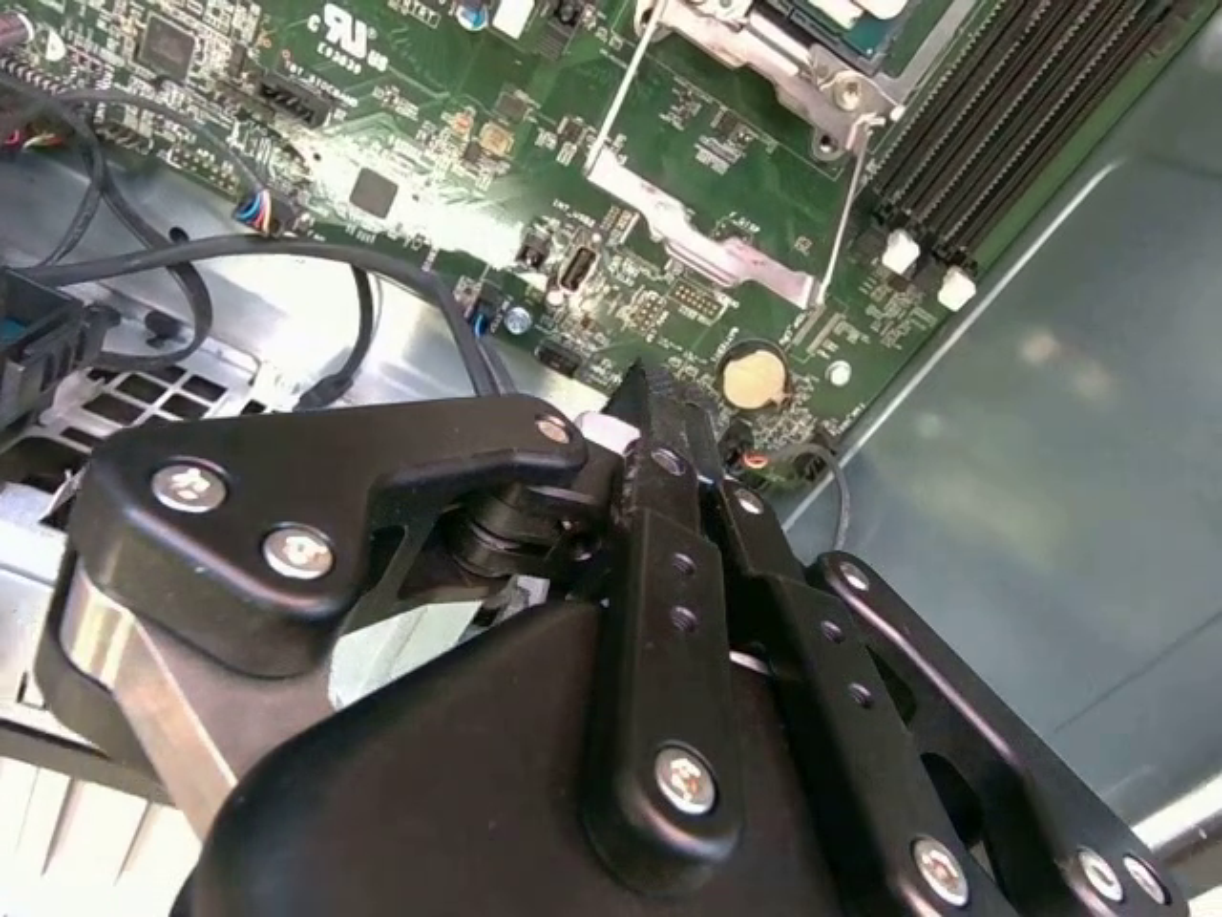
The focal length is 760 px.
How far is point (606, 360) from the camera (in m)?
0.236
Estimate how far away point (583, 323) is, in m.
0.229
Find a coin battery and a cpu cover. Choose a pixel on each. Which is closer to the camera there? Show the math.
Coin battery: pixel (755, 375), depth ≈ 23.2 cm
Cpu cover: pixel (764, 50), depth ≈ 18.4 cm
Depths: 18.4 < 23.2
Closer to the camera: cpu cover
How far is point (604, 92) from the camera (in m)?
0.195
